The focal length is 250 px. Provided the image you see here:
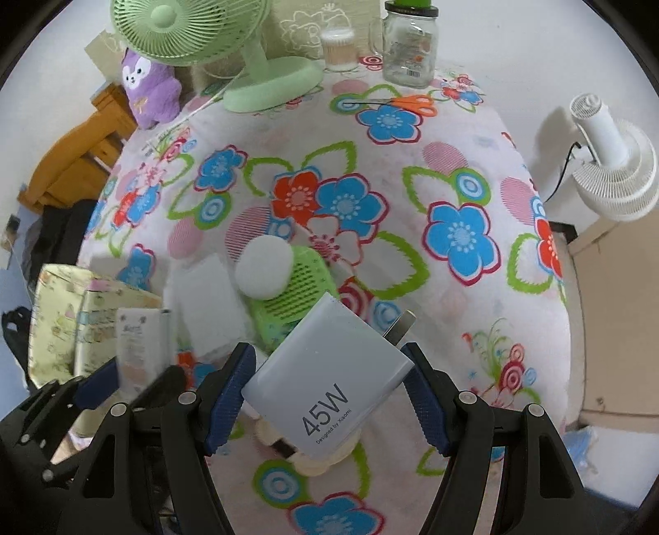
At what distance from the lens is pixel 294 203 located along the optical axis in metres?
0.245

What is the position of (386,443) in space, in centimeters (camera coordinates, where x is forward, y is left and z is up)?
(17.1, -4.8, -13.0)

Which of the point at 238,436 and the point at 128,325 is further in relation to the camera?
the point at 238,436

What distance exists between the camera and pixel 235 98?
1.016ft

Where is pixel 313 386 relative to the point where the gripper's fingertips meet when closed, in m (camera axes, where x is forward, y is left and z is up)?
(-0.040, 0.006, -0.003)

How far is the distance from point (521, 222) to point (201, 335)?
32.7 centimetres

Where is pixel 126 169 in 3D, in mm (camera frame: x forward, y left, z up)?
(335, 385, 214)

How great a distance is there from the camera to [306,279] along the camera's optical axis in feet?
0.693

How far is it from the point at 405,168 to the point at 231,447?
0.324 m

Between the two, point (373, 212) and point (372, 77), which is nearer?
point (373, 212)

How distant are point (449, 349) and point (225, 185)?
0.291m

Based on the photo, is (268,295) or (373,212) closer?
(268,295)

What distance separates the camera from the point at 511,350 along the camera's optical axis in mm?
175

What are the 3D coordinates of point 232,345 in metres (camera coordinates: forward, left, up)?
(0.183, 0.074, -0.050)

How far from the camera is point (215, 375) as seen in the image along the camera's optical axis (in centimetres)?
8.7

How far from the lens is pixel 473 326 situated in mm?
187

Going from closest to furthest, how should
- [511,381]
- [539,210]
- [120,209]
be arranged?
[511,381] < [539,210] < [120,209]

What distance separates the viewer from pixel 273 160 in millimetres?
268

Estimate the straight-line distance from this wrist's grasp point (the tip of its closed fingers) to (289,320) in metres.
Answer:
0.080

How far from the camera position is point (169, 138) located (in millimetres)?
333

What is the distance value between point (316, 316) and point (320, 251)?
132 mm

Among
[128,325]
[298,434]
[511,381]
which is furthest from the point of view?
[511,381]

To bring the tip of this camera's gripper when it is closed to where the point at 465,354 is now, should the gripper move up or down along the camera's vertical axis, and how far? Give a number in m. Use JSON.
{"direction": "down", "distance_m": 0.023}

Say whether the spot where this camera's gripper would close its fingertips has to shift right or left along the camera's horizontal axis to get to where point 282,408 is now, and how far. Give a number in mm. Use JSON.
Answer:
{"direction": "left", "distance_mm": 18}

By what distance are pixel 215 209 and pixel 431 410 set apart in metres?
0.277

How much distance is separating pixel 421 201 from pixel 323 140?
13.7 centimetres

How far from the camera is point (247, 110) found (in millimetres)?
310
